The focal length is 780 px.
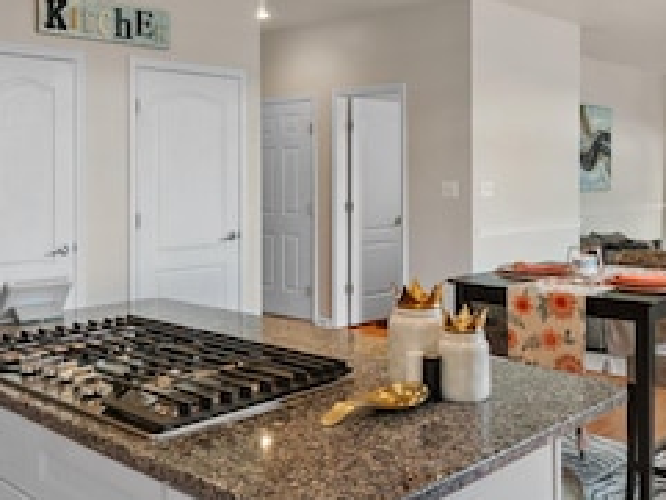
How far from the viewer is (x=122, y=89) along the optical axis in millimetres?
4854

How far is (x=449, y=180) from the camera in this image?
19.4 feet

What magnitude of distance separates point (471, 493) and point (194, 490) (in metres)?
0.47

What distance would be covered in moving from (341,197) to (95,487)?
5.28m

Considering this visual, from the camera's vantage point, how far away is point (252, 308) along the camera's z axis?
5772 millimetres

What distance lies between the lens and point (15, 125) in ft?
14.5

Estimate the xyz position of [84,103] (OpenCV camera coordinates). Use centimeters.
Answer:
(-147, -89, 468)

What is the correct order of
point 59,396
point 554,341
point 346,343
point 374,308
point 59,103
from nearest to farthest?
1. point 59,396
2. point 346,343
3. point 554,341
4. point 59,103
5. point 374,308

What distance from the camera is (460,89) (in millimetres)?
5734

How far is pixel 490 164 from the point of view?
5.92m

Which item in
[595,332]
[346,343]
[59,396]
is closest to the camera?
[59,396]

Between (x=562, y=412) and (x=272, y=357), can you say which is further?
(x=272, y=357)

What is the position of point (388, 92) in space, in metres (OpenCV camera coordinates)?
(0.47, -1.31, 6.24)

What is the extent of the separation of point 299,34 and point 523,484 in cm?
592

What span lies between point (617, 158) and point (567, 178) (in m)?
2.67

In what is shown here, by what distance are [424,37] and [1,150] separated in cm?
318

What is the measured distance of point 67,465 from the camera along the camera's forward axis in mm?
1653

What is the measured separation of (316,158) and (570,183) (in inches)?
89.9

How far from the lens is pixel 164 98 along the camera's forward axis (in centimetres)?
506

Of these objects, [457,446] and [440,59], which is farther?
[440,59]

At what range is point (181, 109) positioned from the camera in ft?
16.9

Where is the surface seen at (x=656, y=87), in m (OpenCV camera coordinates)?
(4.20, -2.12, 9.66)

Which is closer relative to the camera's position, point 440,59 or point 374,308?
point 440,59
